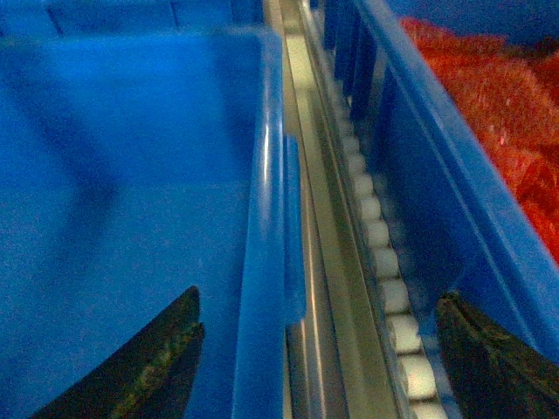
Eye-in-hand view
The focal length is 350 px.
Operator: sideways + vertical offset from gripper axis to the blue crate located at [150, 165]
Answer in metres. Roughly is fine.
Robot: left 0.15 m, down 0.06 m
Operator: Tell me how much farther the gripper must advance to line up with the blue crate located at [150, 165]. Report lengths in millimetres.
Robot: 254 mm
